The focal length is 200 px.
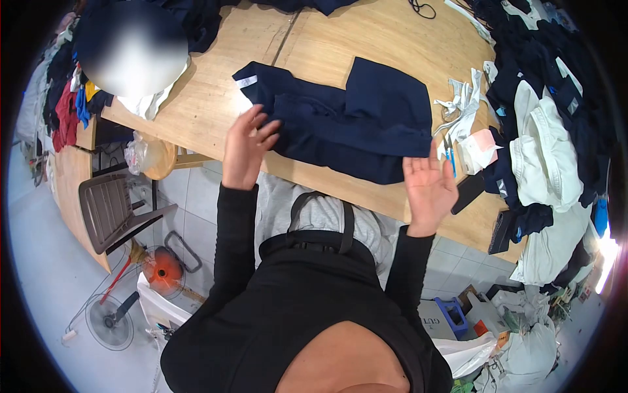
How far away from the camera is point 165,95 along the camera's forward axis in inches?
15.02

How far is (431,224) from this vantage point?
0.342 m

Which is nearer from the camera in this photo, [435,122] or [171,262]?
[435,122]

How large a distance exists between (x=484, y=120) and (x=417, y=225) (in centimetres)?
42.2

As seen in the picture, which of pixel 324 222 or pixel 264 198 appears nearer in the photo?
pixel 324 222

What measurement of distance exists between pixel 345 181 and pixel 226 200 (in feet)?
0.897

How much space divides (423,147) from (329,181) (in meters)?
0.227

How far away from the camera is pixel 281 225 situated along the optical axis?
41.2cm

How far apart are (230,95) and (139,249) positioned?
2.311 m

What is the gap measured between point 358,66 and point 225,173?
360 mm

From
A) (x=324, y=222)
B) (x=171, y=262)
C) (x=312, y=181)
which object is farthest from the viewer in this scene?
(x=171, y=262)

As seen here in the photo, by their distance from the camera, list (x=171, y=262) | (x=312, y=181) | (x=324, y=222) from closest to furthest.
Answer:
(x=324, y=222) < (x=312, y=181) < (x=171, y=262)

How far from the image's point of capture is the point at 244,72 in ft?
1.261

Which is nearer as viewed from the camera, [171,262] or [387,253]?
[387,253]

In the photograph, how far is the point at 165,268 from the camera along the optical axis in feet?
3.641

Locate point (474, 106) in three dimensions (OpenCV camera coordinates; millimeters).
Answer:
(433, -244, 382)

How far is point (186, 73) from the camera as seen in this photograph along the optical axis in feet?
1.281

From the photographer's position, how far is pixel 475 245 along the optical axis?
1.718 feet

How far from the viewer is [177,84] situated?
0.397 m

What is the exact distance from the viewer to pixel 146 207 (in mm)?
1480

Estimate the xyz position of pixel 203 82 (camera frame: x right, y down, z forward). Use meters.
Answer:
(-0.295, -0.294, 0.401)

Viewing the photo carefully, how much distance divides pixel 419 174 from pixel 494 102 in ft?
1.338

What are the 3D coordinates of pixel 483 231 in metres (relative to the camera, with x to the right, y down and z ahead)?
(0.574, 0.124, 0.507)
